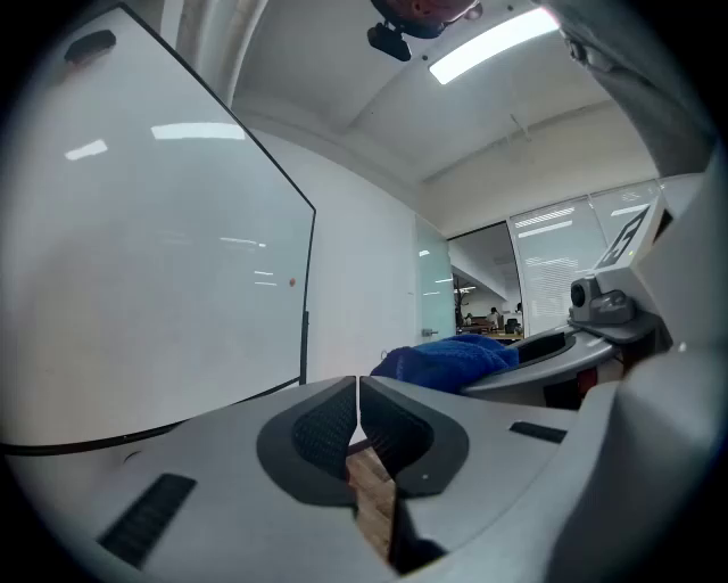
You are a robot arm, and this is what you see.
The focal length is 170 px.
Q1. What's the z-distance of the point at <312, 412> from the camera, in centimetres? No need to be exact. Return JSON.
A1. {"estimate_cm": 6}

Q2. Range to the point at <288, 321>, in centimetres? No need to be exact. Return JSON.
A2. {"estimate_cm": 69}

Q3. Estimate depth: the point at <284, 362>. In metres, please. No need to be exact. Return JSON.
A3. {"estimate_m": 0.65}

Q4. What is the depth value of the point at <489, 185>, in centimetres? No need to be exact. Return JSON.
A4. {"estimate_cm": 197}

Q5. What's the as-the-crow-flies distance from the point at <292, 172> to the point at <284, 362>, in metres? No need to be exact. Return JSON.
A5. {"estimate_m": 1.34}

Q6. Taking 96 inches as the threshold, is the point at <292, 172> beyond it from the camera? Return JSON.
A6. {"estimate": false}

